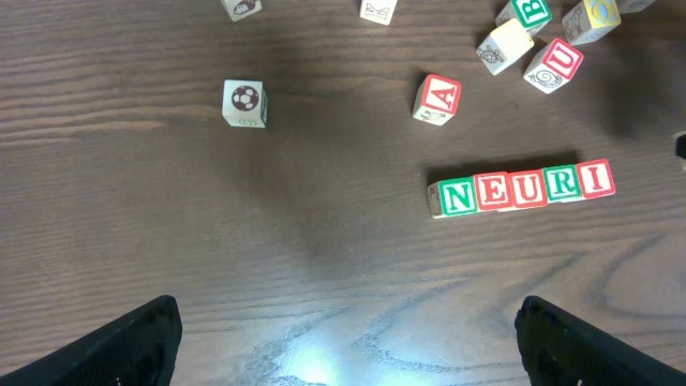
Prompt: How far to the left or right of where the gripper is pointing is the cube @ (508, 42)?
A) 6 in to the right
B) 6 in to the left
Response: A

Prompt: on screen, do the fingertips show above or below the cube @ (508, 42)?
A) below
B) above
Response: A

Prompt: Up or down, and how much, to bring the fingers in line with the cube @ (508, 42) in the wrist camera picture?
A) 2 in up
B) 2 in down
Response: A

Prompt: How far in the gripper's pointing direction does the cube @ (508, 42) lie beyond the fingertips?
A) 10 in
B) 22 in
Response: A

